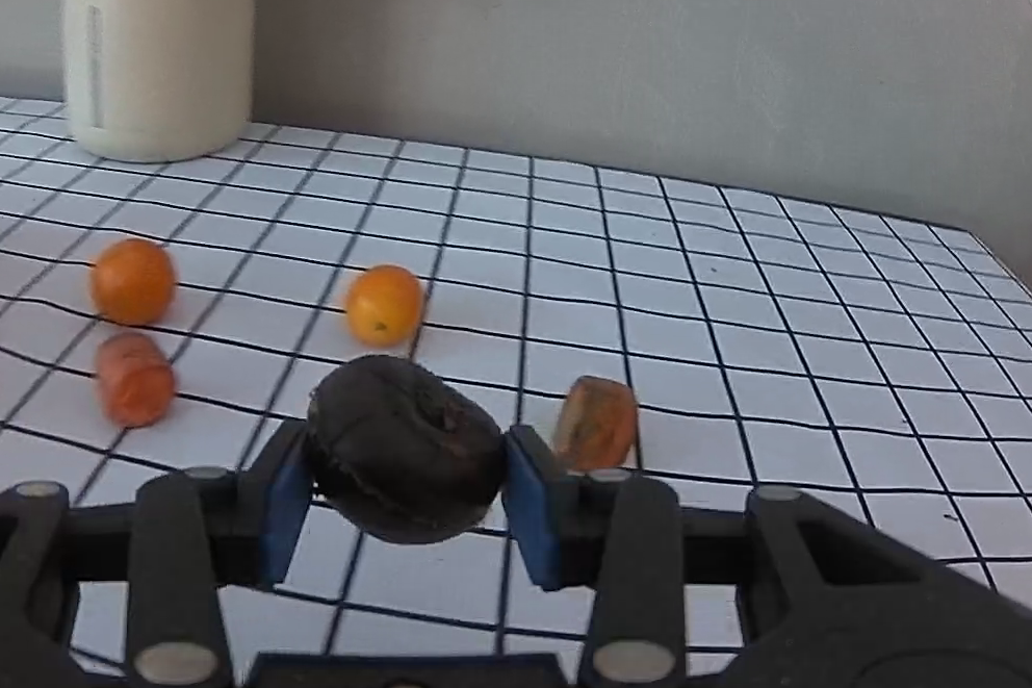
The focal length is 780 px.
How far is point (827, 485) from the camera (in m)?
0.27
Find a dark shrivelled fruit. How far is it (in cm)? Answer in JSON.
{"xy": [412, 460], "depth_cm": 12.7}
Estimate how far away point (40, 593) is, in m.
0.07
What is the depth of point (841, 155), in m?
0.55
